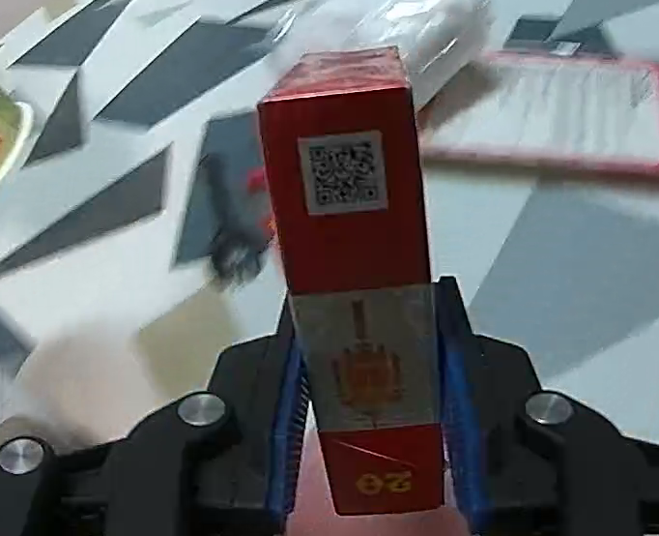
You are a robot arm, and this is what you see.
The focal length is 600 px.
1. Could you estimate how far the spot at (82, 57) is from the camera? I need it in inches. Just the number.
19.2
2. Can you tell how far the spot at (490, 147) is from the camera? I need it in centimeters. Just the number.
29.0
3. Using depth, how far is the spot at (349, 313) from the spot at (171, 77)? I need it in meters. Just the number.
0.382
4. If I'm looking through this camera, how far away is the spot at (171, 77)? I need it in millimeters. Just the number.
426
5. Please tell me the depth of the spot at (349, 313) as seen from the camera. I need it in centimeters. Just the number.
9.7
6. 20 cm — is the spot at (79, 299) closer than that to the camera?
no
